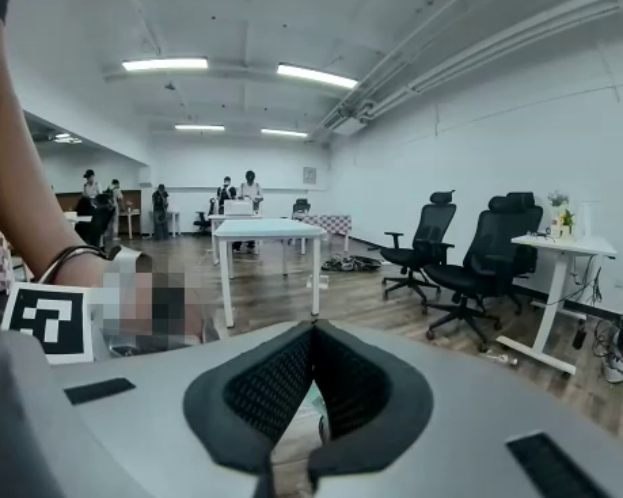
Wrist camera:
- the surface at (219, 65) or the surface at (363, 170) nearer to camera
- The surface at (219, 65) is closer.
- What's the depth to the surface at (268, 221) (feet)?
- 7.3 ft from the camera.
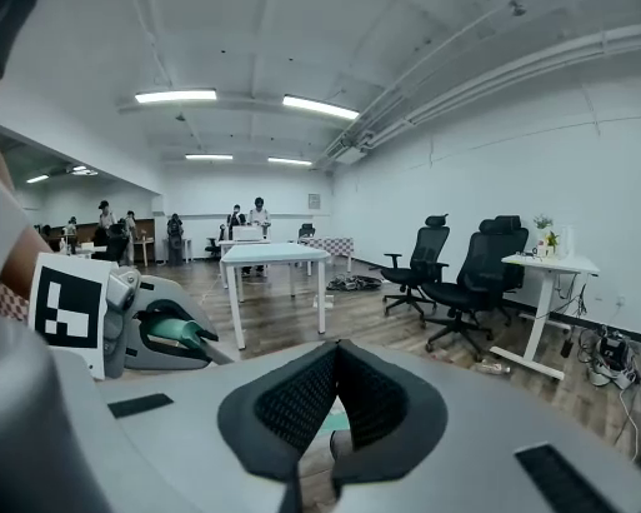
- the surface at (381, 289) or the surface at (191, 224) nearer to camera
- The surface at (381, 289) is closer.
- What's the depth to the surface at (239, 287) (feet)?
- 8.1 ft from the camera.
